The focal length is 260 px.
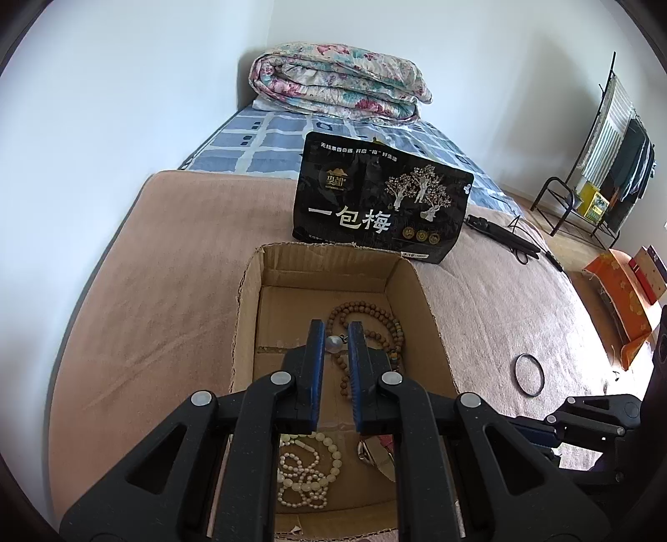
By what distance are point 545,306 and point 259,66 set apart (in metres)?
1.105

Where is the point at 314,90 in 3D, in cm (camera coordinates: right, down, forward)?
(-7.8, -66.3, 83.0)

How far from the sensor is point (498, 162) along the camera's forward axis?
5.165 ft

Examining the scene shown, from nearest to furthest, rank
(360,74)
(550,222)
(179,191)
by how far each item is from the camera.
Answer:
1. (179,191)
2. (360,74)
3. (550,222)

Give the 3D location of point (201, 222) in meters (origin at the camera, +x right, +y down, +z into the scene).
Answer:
(-0.200, -0.061, 0.346)

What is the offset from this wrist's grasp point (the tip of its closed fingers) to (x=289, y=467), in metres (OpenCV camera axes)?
(-0.036, 0.131, 0.026)

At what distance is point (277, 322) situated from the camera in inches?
10.18

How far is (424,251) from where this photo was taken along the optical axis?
35.8cm

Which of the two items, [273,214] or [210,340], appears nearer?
[210,340]

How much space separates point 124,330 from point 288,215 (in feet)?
0.935

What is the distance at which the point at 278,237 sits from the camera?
13.98 inches

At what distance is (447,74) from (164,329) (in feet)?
5.736

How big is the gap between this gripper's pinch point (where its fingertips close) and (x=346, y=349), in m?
0.134

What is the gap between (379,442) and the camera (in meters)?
0.181

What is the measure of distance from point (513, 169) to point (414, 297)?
2063 millimetres

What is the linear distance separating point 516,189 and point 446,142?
3.994 ft

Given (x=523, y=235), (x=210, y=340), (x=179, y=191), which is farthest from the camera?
(x=523, y=235)

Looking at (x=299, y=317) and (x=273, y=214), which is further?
(x=273, y=214)

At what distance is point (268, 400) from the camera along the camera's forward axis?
69 millimetres

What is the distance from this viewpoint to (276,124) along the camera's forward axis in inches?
29.97

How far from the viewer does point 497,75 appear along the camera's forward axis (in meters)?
1.081

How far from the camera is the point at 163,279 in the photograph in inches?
10.40

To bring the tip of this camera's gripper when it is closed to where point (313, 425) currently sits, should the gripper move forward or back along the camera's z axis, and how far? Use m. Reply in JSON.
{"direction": "back", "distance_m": 0.063}

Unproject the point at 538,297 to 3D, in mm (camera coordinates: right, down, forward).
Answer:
(397, 68, 381)

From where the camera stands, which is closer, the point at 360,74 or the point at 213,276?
the point at 213,276

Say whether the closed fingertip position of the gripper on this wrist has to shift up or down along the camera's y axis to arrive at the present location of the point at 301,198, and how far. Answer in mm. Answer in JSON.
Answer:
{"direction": "up", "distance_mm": 115}

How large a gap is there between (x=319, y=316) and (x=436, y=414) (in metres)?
0.214
